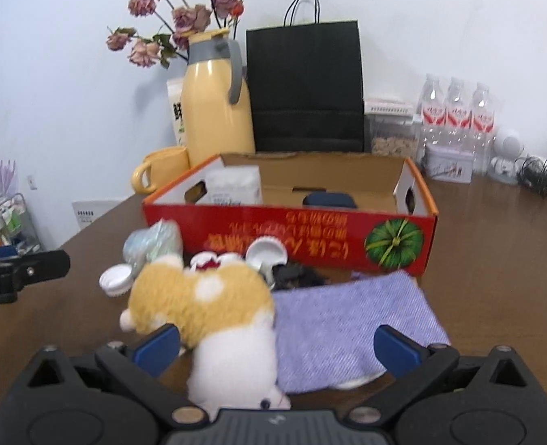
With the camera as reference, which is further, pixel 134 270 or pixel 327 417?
pixel 134 270

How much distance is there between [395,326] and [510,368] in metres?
0.162

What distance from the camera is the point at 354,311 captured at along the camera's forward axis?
0.235m

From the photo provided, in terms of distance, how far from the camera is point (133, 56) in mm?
542

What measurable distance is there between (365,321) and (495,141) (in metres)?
0.623

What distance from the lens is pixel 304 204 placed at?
41.8cm

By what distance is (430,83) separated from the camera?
0.579m

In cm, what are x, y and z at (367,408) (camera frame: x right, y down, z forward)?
(2.1, 4.0, 5.5)

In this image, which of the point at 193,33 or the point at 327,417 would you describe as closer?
the point at 327,417

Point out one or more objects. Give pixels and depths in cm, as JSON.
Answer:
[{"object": "red cardboard box", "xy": [318, 238], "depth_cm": 29.8}, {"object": "purple cloth", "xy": [354, 320], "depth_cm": 22.7}]

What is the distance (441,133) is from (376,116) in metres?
0.184

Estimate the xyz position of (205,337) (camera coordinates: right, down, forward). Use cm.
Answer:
(-4.2, 7.0, 17.2)

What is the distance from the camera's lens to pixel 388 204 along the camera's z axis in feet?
1.490

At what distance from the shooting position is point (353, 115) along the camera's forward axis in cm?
59.0

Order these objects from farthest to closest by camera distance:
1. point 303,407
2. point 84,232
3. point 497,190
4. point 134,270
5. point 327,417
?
point 497,190 → point 84,232 → point 134,270 → point 303,407 → point 327,417

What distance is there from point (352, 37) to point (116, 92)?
782mm

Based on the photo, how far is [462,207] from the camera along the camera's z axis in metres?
0.442

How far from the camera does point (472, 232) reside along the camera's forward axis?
0.361m
